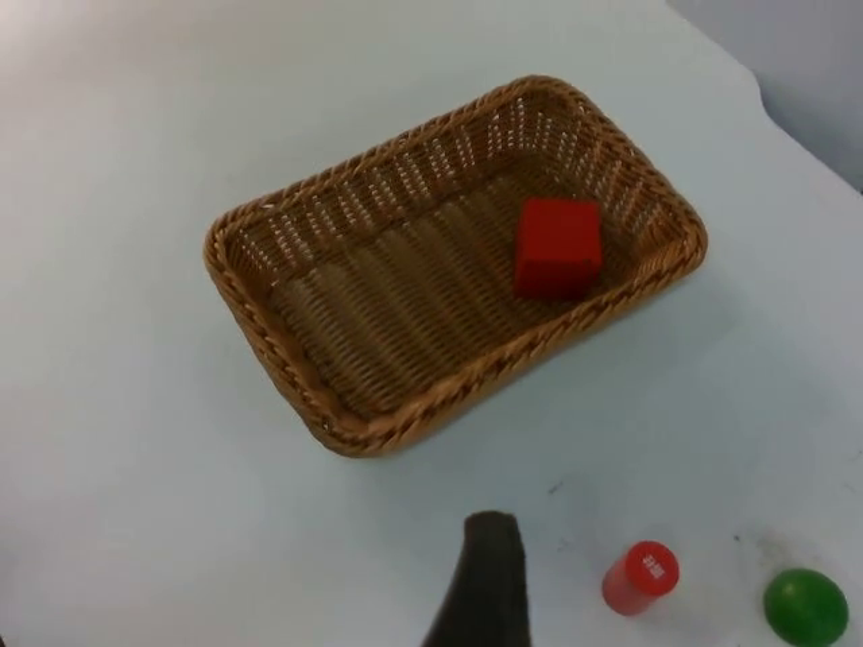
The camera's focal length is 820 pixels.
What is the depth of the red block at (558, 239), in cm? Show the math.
Physical size ≈ 6.6 cm
Opposite edges: (555, 298), (561, 200)
Size in pixels = √((561 − 555)² + (298 − 200)²) = 98 px
Depth = focal length × physical size / size in pixels = 820 × 6.6 / 98 = 55.2 cm
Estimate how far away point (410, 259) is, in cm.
58.2
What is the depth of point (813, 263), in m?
0.612
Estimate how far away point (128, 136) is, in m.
0.644
